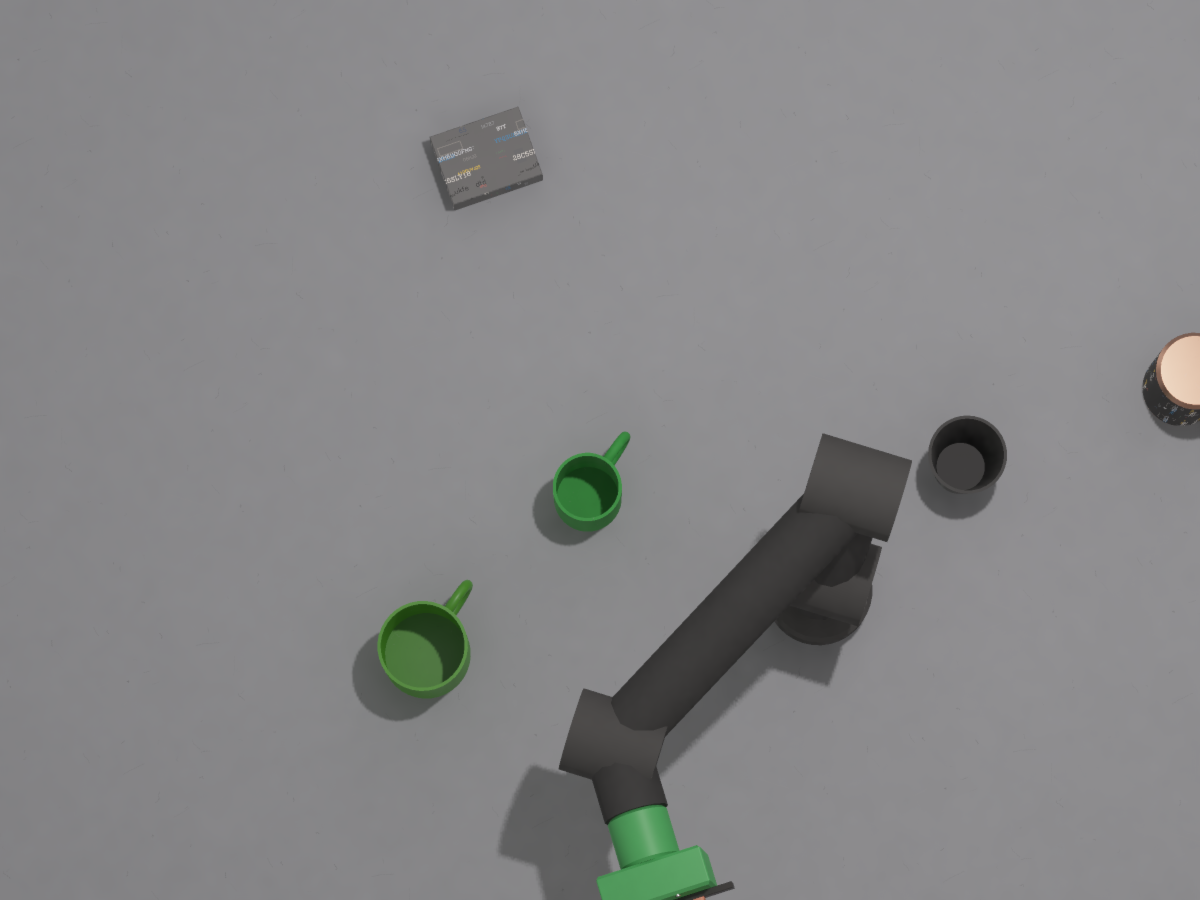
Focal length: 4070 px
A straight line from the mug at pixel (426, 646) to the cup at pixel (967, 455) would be 56 centimetres long.
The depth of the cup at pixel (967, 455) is 396 centimetres.
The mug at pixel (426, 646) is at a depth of 393 centimetres.
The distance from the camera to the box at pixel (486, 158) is 398 centimetres.
